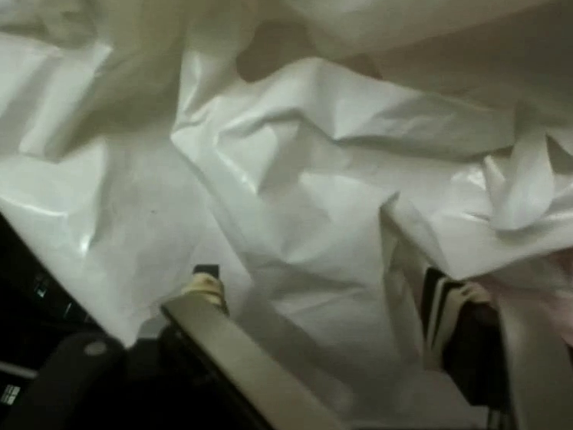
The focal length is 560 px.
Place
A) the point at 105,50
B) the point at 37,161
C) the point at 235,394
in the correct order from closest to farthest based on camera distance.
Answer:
the point at 235,394
the point at 105,50
the point at 37,161

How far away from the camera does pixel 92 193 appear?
154 millimetres

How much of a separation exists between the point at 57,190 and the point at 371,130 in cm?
8.7

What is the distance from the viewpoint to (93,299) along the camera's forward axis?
156 mm

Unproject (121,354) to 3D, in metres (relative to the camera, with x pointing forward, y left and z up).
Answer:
(0.108, 0.032, -0.027)

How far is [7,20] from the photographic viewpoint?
5.19 inches

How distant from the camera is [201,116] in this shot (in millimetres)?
136

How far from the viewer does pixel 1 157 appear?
151 millimetres

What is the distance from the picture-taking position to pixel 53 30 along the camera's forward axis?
13.1cm

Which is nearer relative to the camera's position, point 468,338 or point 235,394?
point 235,394

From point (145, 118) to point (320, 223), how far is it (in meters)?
0.059

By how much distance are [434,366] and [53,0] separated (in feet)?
0.444

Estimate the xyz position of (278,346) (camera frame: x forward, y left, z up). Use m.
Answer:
(0.166, 0.003, -0.039)

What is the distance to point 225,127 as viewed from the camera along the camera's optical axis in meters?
0.133

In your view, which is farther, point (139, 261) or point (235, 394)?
point (139, 261)

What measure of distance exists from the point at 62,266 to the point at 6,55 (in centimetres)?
5.9

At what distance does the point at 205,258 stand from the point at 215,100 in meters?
0.055

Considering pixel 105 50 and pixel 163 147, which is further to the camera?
pixel 163 147

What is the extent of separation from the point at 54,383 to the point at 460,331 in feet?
0.324

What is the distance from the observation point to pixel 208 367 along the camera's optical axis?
0.337 ft

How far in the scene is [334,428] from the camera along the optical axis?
0.083 meters

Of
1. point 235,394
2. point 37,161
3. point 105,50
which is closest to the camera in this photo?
point 235,394

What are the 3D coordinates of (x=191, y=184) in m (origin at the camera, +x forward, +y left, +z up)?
(0.167, 0.029, 0.009)
